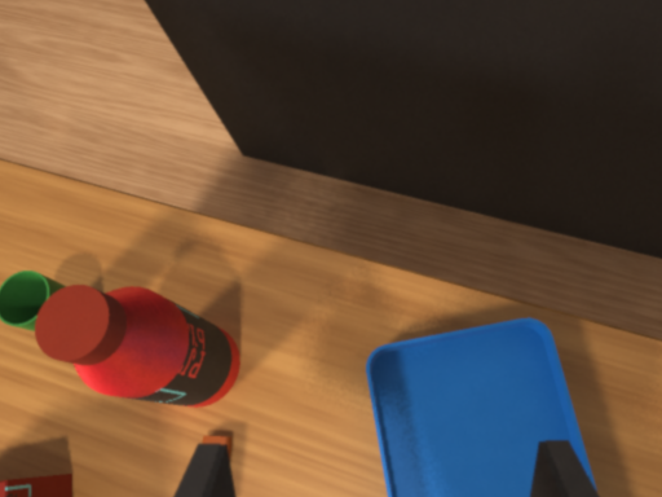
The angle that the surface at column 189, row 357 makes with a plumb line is 0°.
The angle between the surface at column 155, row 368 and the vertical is 25°.
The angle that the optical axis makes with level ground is 68°.
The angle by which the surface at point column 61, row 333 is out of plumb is 90°.
